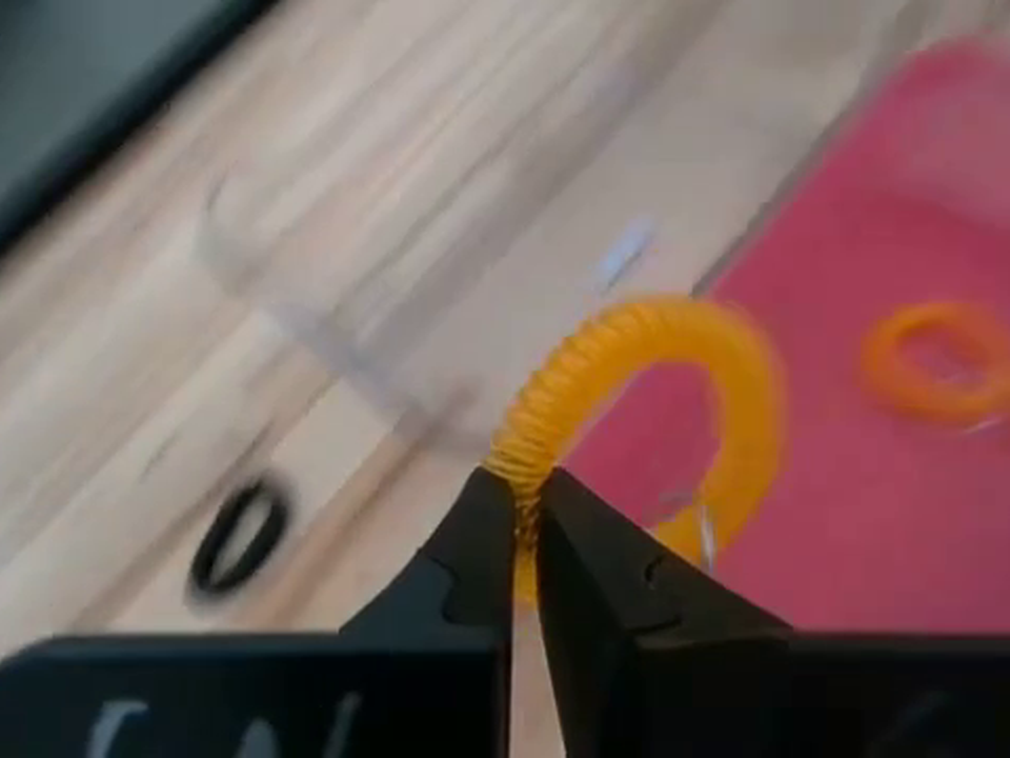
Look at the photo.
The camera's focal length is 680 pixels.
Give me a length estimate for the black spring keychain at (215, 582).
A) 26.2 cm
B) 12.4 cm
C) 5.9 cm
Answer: C
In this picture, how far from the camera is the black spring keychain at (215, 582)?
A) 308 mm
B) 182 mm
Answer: A
